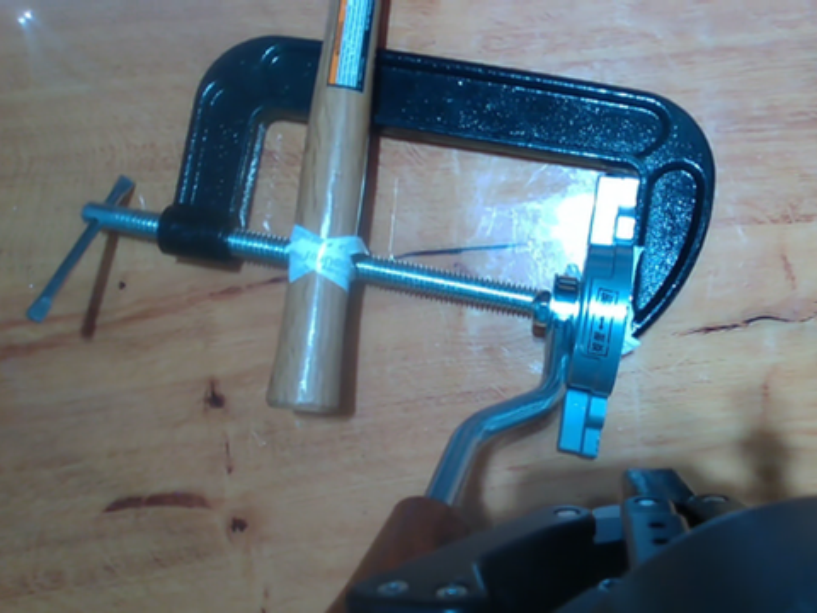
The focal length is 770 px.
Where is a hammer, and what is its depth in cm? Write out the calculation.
Location: (303, 385)
Opposite edges: (298, 199), (359, 208)
Apparent span = sqrt((359 - 298)^2 + (208 - 199)^2) = 62 px
Physical span: about 3.1 cm
Distance from the camera = focal length * physical span / apparent span = 770 * 3.1 / 62 = 38.5 cm
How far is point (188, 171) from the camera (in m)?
0.43
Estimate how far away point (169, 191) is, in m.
0.45
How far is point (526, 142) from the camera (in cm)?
43.0
